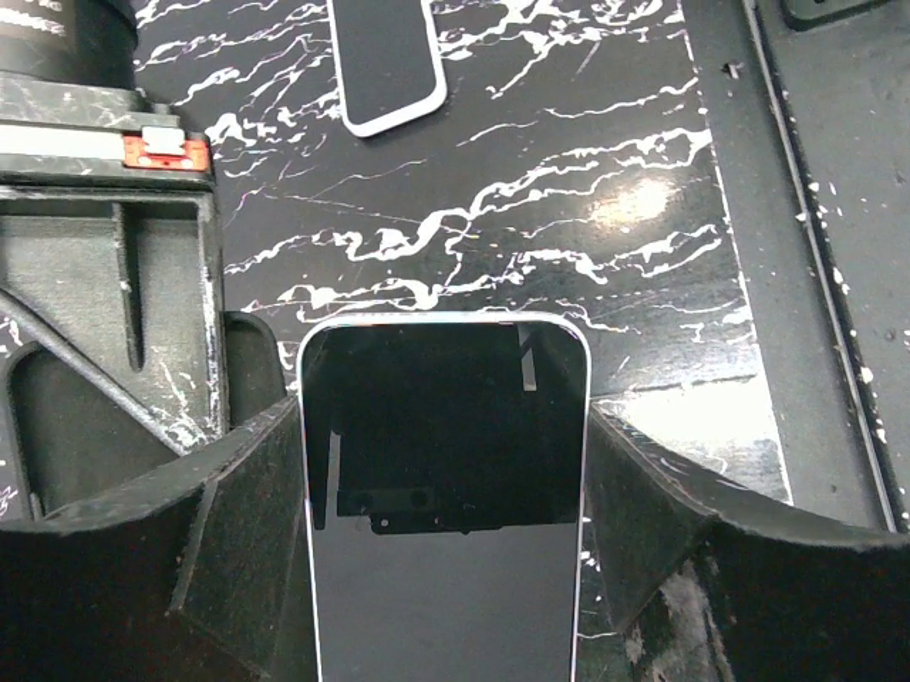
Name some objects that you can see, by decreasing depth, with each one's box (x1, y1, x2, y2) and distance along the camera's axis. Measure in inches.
- black smartphone: [328, 0, 446, 138], 15.2 in
- black cylindrical container: [0, 0, 138, 90], 5.8 in
- black smartphone: [297, 314, 590, 682], 5.7 in

